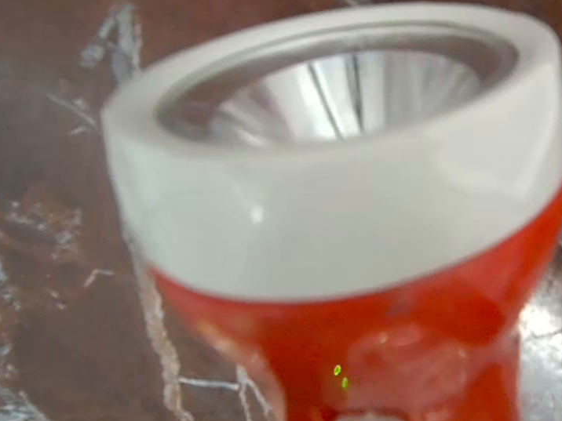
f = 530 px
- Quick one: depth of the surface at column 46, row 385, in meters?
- about 0.139 meters
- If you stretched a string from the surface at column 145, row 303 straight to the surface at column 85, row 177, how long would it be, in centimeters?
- about 2.6 centimeters
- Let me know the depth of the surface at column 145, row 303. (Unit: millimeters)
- about 119 millimeters
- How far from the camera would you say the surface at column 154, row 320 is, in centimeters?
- about 12.0 centimeters
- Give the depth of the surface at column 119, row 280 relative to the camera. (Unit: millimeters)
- about 118 millimeters
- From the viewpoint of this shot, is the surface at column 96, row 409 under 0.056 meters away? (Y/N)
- N
